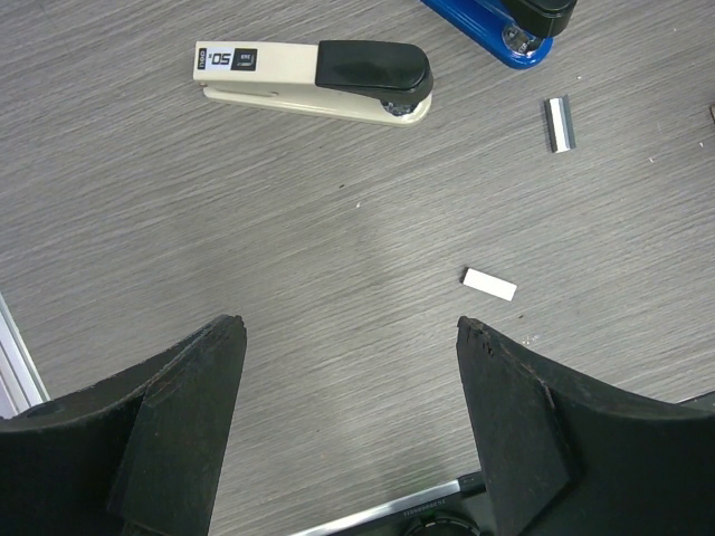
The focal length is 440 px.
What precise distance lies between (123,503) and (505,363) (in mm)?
81

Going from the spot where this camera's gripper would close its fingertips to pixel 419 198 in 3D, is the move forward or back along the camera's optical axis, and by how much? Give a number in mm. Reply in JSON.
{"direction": "forward", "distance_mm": 156}

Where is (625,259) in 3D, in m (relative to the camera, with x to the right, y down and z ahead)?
(0.188, -0.008, 0.306)

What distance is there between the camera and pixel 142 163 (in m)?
0.307

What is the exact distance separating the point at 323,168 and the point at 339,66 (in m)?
0.075

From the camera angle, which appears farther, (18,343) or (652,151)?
(18,343)

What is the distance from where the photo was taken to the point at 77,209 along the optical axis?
0.311 m

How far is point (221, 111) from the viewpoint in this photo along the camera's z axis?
0.990 feet

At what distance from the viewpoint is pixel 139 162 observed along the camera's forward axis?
30.7 cm

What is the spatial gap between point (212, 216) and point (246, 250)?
0.111 feet

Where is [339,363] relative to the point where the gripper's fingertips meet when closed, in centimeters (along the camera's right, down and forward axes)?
(-1.1, 5.0, 17.0)

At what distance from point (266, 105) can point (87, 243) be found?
16.3 cm

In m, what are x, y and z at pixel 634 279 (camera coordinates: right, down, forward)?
(0.195, 0.007, 0.308)

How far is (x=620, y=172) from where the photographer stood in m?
0.300

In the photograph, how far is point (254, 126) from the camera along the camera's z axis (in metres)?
0.302

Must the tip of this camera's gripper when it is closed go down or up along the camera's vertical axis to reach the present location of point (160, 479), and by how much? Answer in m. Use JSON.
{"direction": "down", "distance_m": 0.022}

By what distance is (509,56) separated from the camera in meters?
0.286

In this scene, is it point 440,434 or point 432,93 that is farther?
point 440,434

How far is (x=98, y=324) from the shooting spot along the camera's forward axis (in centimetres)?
32.0

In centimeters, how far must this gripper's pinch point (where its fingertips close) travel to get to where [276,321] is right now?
17.8

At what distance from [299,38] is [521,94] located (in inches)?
6.09

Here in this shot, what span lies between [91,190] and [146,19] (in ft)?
0.407

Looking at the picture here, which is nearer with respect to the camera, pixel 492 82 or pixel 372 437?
pixel 492 82

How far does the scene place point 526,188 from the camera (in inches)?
11.91

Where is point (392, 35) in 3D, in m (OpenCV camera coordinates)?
(0.023, -0.159, 0.294)
